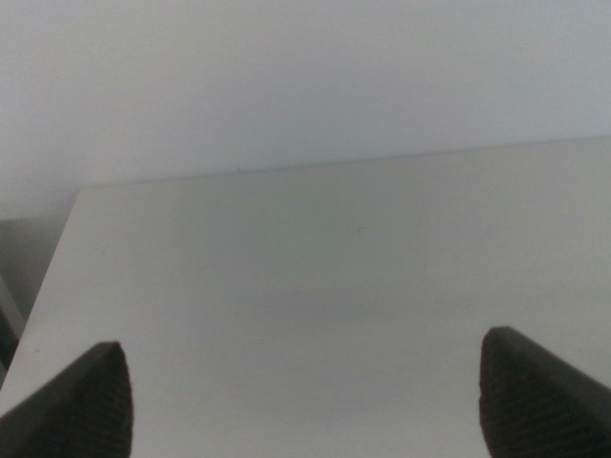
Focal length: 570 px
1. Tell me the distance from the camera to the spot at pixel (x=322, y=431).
14.6 inches
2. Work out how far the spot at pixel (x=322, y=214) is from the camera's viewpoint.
22.3 inches
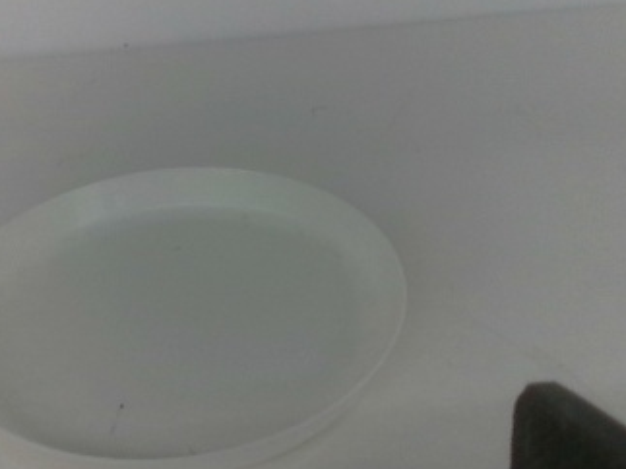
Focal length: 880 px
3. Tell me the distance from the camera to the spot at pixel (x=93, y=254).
15.7 inches
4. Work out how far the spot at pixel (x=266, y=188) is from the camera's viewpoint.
16.5 inches
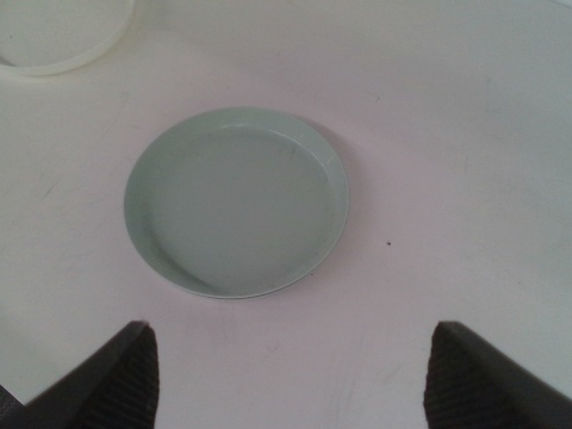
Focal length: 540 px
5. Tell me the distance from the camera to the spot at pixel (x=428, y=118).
19.4 inches
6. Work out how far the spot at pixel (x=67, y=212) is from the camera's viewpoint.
18.0 inches
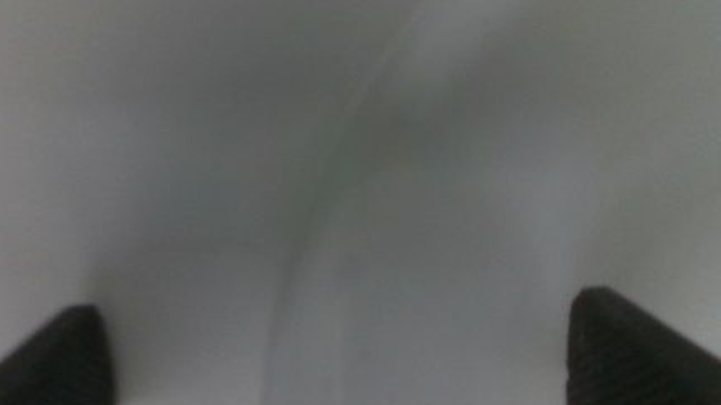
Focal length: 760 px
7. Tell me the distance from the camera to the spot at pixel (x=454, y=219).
4.9 inches
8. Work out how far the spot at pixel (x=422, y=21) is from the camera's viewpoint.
4.7 inches
